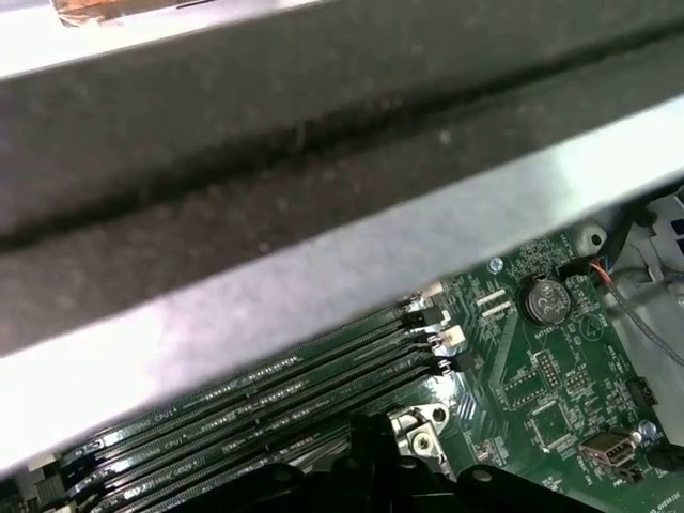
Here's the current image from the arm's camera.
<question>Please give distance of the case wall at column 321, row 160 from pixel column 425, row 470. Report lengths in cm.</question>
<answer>8.5</answer>
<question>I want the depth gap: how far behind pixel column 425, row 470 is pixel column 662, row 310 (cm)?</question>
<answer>12.8</answer>
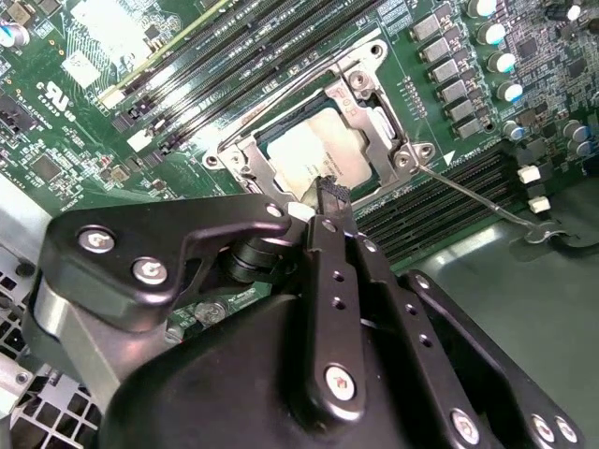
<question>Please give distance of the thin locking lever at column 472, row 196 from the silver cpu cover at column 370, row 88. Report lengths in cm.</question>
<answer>8.3</answer>
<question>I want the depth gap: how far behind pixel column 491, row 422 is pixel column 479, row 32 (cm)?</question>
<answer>7.0</answer>
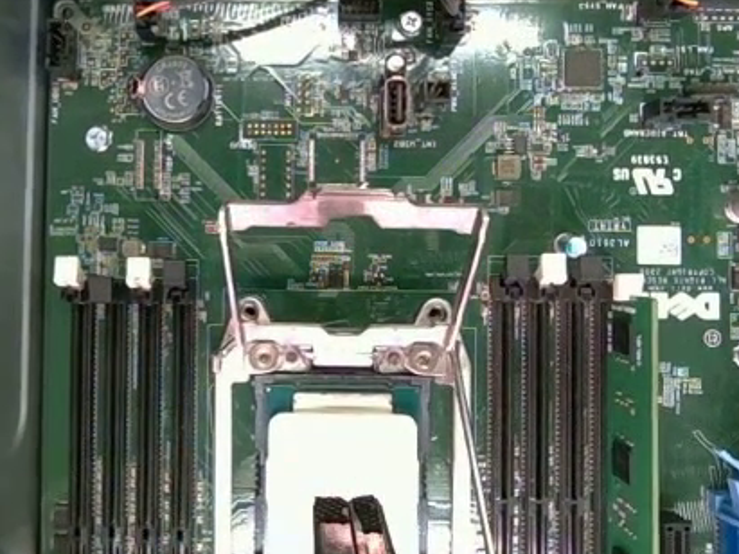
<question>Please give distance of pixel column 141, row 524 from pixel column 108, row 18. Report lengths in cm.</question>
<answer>15.3</answer>
